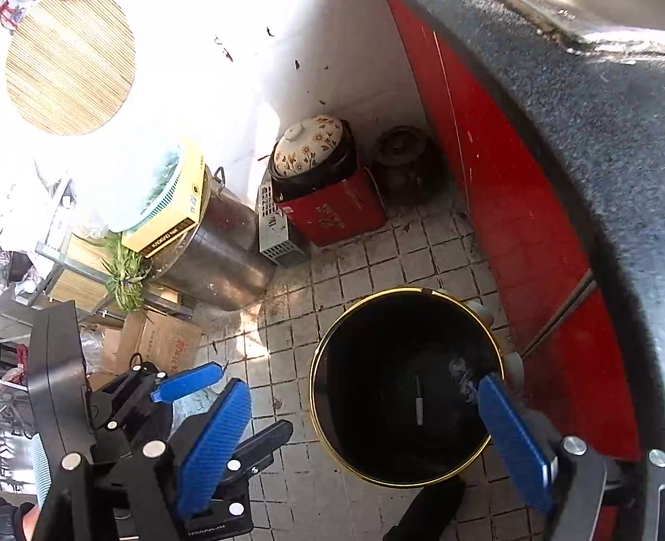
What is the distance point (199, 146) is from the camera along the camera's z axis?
94.6 cm

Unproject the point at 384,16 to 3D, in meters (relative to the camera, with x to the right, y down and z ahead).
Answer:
(0.107, -0.645, 0.630)

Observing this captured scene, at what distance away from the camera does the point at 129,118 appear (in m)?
0.768

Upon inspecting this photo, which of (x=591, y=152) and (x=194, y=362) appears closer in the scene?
(x=591, y=152)

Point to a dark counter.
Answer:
(656, 170)

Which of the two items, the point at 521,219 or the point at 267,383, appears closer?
the point at 521,219

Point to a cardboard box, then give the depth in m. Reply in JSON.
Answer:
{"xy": [162, 343], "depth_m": 1.042}

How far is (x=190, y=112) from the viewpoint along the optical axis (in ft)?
2.702

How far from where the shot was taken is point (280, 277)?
1128 mm

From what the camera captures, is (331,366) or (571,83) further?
(331,366)

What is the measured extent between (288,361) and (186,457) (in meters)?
0.960

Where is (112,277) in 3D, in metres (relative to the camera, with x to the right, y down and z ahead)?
(-0.695, 0.008, 0.855)

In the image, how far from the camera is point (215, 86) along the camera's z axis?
76.7 centimetres

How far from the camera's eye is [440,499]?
0.592 metres

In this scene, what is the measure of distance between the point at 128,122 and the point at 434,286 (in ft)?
3.430

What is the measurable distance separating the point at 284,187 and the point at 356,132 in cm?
31.9

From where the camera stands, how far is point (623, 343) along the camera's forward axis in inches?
3.45

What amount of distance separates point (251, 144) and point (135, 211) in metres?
0.435

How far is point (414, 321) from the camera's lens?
484 millimetres
